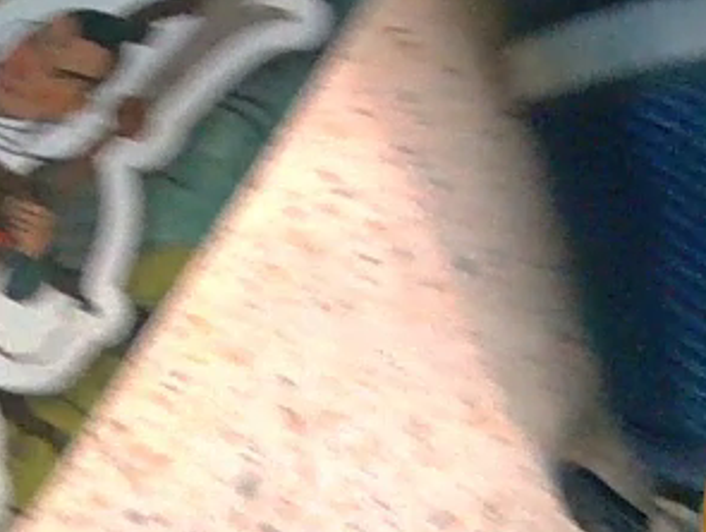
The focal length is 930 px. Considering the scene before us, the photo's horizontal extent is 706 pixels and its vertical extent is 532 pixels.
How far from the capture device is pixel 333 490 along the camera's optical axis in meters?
0.190

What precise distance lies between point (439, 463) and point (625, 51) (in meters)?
0.091

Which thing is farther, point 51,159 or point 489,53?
point 489,53

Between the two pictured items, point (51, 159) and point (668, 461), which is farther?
point (668, 461)

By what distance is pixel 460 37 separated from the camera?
0.643 feet

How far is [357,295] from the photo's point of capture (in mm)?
190

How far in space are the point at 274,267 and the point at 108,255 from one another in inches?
1.72

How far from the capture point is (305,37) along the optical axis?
0.145m

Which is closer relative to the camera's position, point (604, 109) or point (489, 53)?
point (604, 109)

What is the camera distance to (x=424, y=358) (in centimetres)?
19.7

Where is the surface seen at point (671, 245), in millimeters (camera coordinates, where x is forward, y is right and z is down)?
(166, 53, -4)

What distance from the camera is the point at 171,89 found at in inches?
5.68

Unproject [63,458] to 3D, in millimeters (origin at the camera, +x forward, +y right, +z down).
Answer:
(142, -44, 29)

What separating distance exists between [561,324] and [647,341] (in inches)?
1.49

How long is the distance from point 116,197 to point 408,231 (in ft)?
0.228

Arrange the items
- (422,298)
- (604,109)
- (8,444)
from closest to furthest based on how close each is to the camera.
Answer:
(8,444) → (604,109) → (422,298)

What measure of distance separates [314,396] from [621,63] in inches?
3.29

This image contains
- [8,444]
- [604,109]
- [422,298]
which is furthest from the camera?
[422,298]

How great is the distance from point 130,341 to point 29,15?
0.178 ft

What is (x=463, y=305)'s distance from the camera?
0.658 feet

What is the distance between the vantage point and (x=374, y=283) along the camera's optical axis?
0.191 meters

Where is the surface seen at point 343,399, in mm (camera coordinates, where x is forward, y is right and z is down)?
(190, -2, 26)

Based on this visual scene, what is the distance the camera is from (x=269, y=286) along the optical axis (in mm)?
181
